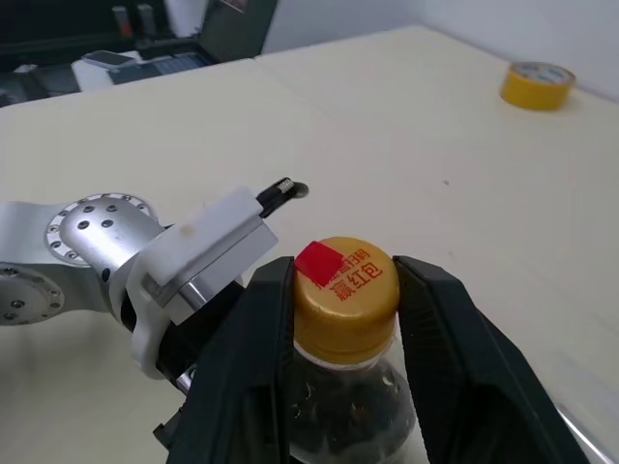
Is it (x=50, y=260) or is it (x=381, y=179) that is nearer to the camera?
(x=50, y=260)

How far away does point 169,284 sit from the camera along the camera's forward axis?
132mm

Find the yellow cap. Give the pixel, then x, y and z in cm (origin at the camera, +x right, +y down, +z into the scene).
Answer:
(345, 279), at (1.0, 1.2, 9.4)

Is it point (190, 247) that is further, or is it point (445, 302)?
point (190, 247)

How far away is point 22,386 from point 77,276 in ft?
0.402

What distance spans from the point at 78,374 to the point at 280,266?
0.807 ft

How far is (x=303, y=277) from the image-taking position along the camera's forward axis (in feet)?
0.311

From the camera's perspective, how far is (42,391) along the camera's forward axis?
254mm

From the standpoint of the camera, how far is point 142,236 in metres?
0.203

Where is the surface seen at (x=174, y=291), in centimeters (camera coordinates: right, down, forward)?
(-4.5, 2.1, 13.4)

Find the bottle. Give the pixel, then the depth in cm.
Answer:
[339, 388], 11.6 cm

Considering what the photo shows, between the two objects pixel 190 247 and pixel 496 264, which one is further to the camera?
pixel 496 264

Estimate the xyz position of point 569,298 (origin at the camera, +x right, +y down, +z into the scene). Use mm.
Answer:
(218, 55, 310)

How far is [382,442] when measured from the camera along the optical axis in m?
0.118

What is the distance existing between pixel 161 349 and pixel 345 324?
12.0cm

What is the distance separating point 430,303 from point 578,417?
25.2 cm

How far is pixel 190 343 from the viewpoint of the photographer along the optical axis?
0.547 feet

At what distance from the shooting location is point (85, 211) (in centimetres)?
21.1

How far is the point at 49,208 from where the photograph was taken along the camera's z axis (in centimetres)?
21.7
